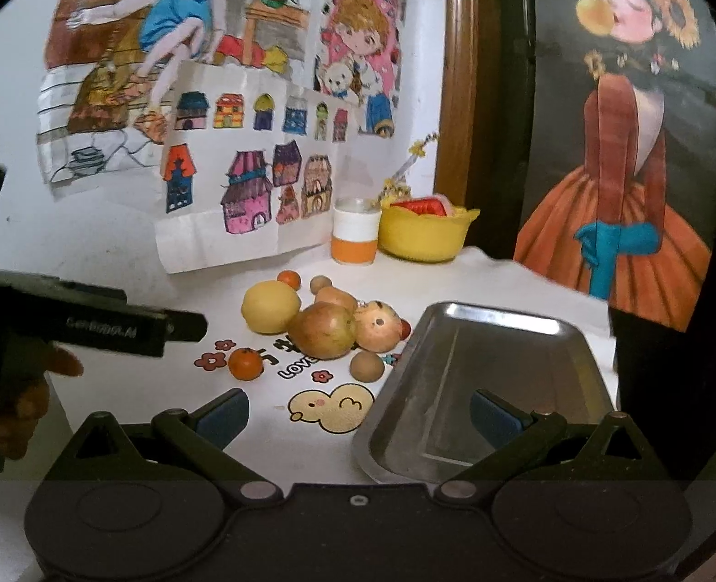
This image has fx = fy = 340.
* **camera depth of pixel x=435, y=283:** 53.9 centimeters.
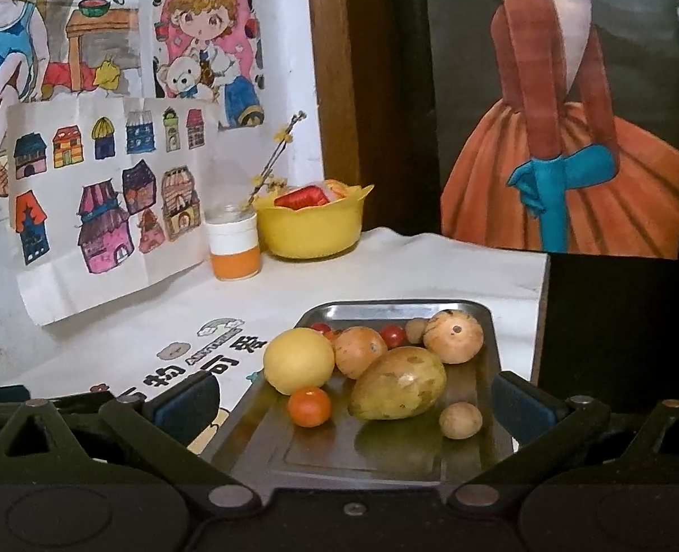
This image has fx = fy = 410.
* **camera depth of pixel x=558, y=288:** 90.4 centimeters.
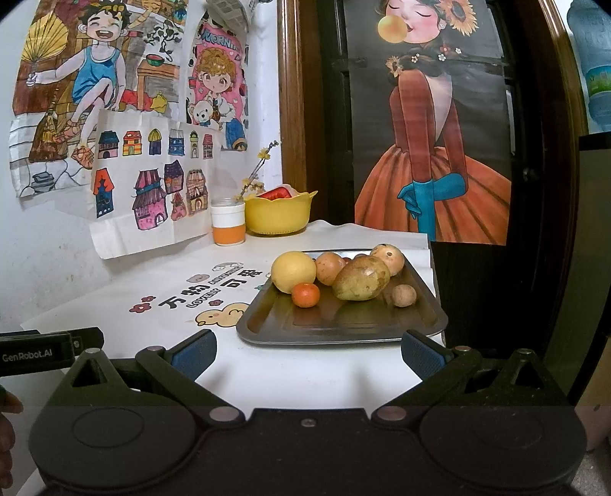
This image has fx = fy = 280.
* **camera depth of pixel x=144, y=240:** 46.5 centimeters.
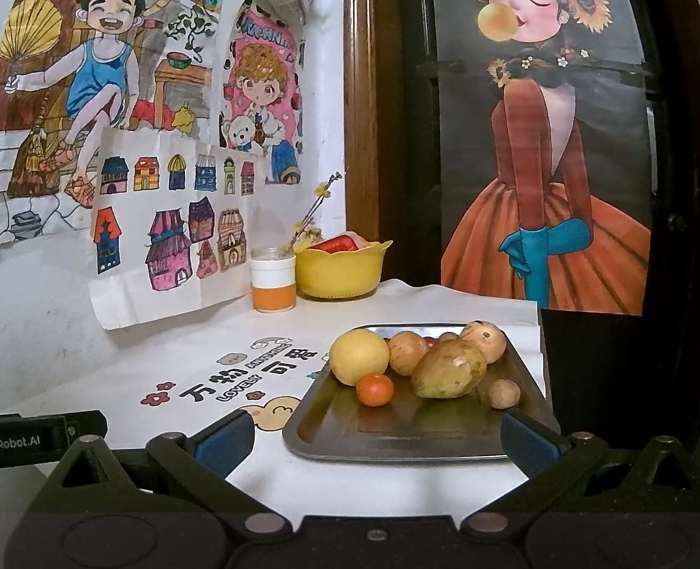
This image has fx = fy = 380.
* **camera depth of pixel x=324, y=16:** 80.1 centimeters.
